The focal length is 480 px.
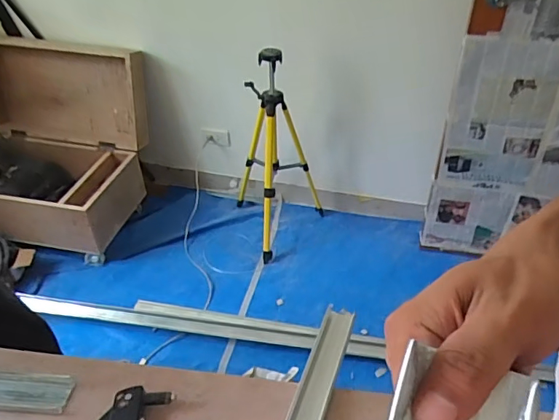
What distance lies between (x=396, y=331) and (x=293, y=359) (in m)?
1.431

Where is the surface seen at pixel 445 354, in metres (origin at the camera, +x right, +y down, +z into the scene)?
(0.064, 0.055, 0.182)

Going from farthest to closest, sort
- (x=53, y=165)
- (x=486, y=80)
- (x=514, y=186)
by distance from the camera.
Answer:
(x=53, y=165), (x=514, y=186), (x=486, y=80)

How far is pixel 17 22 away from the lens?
6.873ft

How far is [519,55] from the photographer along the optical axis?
139.1 cm

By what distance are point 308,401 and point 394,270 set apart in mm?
1272

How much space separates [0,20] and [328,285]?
5.739 feet

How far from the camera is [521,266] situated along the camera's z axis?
21.0cm

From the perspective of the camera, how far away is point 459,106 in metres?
1.535

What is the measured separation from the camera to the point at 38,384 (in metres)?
0.747

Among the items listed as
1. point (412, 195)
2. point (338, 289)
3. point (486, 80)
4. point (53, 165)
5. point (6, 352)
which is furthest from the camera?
point (412, 195)

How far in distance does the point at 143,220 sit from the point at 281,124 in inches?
29.92

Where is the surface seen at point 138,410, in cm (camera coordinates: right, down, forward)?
(-20.0, 28.4, 69.5)

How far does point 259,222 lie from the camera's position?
7.051ft

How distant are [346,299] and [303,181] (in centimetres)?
58.3

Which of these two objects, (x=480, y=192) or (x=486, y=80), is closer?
(x=486, y=80)

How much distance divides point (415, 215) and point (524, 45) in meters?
0.884

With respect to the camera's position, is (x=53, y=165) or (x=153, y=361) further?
(x=53, y=165)

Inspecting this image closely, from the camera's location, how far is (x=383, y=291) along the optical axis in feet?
5.943

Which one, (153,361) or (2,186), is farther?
(2,186)

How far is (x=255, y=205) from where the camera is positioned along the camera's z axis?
225.4cm

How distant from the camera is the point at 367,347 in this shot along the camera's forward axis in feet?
5.166

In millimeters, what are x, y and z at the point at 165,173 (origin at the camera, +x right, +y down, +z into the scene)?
(-540, -171, 2319)
